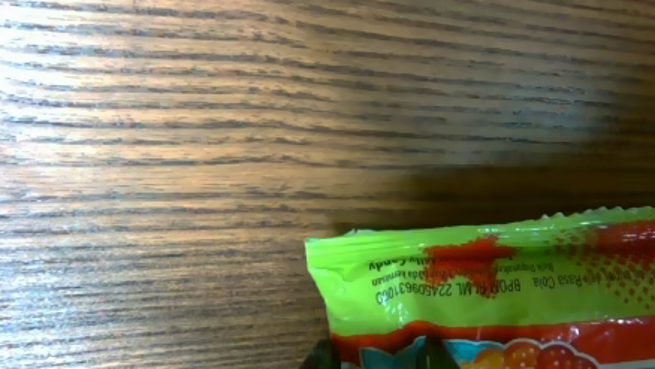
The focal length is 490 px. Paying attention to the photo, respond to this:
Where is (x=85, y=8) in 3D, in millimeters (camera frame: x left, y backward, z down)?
(36, -77, -26)

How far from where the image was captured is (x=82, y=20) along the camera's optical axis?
0.08 metres

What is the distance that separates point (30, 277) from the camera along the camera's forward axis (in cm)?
8.7

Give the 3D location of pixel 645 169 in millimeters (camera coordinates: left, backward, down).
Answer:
(-72, -102, -3)

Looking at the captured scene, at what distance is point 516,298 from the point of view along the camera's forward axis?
0.287ft

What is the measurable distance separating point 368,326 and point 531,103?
5.4 cm

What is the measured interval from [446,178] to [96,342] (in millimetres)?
72

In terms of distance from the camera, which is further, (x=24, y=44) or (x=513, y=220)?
(x=513, y=220)

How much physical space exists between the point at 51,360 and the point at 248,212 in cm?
4.4

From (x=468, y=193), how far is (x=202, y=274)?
54 millimetres

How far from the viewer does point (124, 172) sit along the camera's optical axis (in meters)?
0.09

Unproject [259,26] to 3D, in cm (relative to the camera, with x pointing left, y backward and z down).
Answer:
(1.1, -8.1, -2.6)

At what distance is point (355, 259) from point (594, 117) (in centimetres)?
5.8

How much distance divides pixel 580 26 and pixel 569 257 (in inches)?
1.80

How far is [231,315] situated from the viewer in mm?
96

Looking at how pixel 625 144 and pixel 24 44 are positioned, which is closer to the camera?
pixel 24 44

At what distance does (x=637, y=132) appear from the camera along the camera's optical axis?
0.10 metres

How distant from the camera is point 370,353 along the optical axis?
91mm

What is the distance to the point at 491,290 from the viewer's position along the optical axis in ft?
0.29

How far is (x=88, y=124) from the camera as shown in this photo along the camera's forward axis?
0.08m
